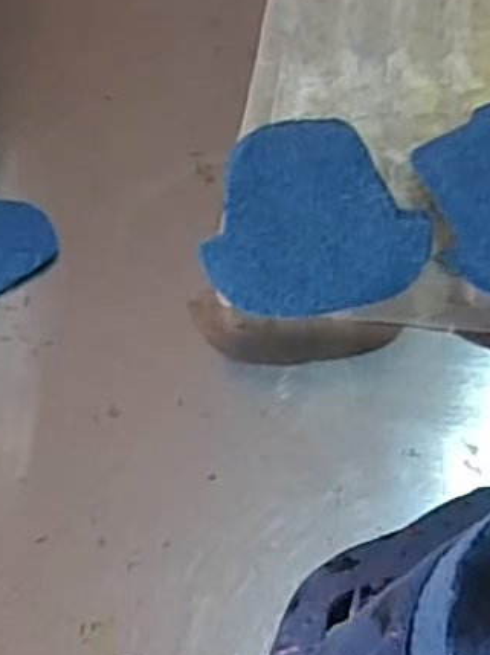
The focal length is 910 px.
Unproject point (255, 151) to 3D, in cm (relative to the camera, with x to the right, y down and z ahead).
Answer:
(0.8, -11.1, 59.3)

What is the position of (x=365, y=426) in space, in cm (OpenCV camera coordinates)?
(6.7, 5.5, 49.5)

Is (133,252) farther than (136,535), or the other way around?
(133,252)

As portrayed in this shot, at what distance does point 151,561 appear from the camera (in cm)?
45.5

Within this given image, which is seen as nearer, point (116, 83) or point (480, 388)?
point (480, 388)

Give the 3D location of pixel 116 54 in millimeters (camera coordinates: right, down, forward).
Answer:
(-101, -216, 755)

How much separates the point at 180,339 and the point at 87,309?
0.065 meters

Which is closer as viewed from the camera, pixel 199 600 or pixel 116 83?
pixel 199 600

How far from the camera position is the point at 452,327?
533 millimetres

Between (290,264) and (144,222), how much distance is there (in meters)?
0.140

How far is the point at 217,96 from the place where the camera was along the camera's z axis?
703 millimetres

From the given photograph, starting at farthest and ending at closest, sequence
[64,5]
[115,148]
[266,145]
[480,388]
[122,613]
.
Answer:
1. [64,5]
2. [115,148]
3. [266,145]
4. [480,388]
5. [122,613]

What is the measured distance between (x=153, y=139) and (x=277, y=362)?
237mm

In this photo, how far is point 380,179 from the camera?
0.576 metres

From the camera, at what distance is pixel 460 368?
0.514 m

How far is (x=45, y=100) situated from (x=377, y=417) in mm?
390

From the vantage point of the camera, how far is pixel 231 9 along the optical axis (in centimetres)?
78.5

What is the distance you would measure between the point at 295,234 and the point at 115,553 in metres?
0.211

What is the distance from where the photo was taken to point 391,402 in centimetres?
50.3

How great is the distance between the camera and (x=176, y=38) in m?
0.761

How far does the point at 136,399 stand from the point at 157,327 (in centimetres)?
5.5

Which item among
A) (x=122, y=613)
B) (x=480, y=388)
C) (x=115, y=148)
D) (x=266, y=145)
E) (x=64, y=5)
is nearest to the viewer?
(x=122, y=613)

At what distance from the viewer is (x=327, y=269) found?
1.700ft
